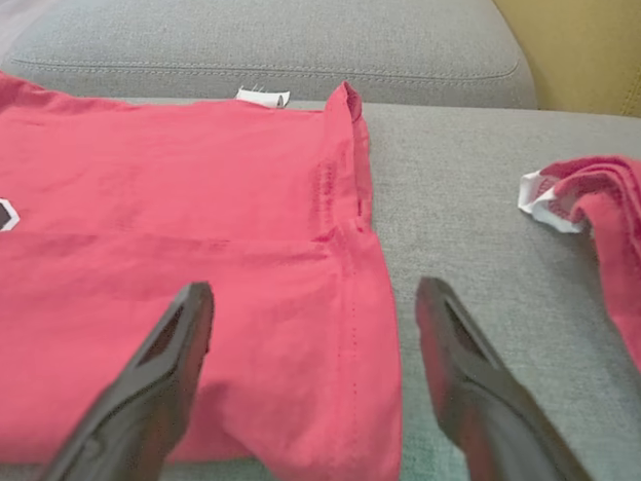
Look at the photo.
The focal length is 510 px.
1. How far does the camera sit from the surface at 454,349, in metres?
0.085
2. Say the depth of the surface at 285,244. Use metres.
0.178
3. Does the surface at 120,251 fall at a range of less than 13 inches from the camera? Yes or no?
yes
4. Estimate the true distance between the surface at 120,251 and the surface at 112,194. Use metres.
0.052
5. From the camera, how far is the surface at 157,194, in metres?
0.214
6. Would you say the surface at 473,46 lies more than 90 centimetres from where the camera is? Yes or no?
no
